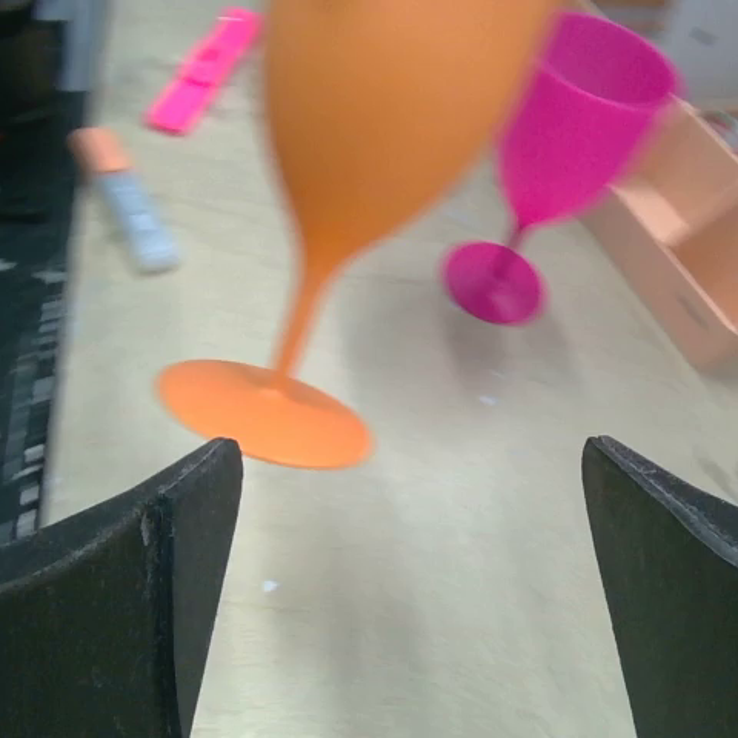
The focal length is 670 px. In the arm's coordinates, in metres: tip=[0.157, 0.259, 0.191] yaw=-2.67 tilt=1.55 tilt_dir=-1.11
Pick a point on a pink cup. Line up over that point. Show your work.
Pink cup: pixel (594, 62)
Where the gripper would land: (313, 662)
Offset right in the picture ~ 0.106 m
Offset up in the picture ~ 0.272 m
Picture right, in the arm's axes = (cos(yaw), sin(yaw)) = (cos(-2.67), sin(-2.67)) = (-0.891, -0.454)
Picture up, in the arm's axes = (-sin(yaw), cos(yaw)) = (0.454, -0.891)
Move = offset right * picture right + offset up * picture up = 0.106 * (-0.891, -0.454) + 0.272 * (0.454, -0.891) = (0.029, -0.290) m
Goal = tip + move = (0.157, 0.259) + (0.029, -0.290) = (0.186, -0.031) m
Length of the move = sqrt(0.029**2 + (-0.290)**2) = 0.291 m
Lined up before the move (within 0.02 m)? 0.291 >= 0.02, so no
